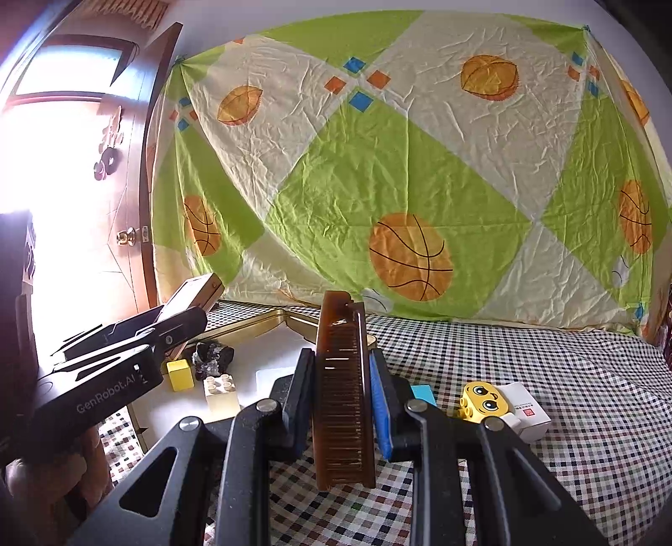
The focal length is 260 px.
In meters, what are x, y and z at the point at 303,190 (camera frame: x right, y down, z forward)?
(-0.071, -0.195, 0.484)

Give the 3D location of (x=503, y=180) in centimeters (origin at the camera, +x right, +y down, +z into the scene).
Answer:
(29.0, -19.2, 35.9)

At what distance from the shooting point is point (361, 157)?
432mm

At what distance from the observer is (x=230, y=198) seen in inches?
22.12

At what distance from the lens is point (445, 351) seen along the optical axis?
1.222 ft

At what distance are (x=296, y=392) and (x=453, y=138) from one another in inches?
18.56

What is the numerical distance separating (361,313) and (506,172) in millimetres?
423

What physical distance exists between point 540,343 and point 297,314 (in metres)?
0.433

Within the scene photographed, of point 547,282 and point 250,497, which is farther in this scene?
point 547,282

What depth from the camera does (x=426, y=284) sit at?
1.474 ft

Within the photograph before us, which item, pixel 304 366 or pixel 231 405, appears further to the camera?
pixel 231 405

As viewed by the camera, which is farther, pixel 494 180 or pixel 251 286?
pixel 251 286

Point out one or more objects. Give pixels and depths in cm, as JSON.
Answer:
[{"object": "brown comb", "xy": [342, 391], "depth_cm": 10.3}, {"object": "yellow face block", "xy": [481, 401], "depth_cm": 20.7}, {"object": "cream block", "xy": [221, 389], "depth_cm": 21.6}, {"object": "white box", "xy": [525, 410], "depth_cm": 18.5}, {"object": "counter", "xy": [546, 370], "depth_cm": 27.7}, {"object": "yellow cube", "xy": [181, 374], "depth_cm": 25.7}]

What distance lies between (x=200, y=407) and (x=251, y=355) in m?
0.128

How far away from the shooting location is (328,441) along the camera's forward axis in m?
0.091

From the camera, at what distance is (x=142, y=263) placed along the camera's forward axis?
674 mm

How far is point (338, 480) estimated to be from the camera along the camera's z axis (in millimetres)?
82

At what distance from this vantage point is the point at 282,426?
0.239ft
